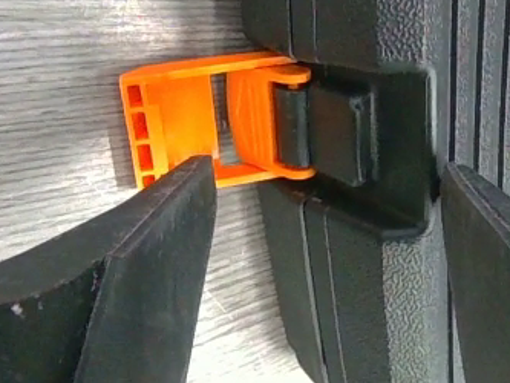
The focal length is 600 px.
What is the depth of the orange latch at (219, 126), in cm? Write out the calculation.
Physical size ≈ 3.8 cm
Edges: (213, 56), (224, 186)
Size in pixels = √((224 − 213)² + (186 − 56)²) = 130 px
Distance = focal length × physical size ÷ size in pixels = 600 × 3.8 ÷ 130 = 17.5 cm
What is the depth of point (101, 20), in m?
0.152
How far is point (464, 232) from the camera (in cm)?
12.4
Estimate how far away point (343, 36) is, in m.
0.141
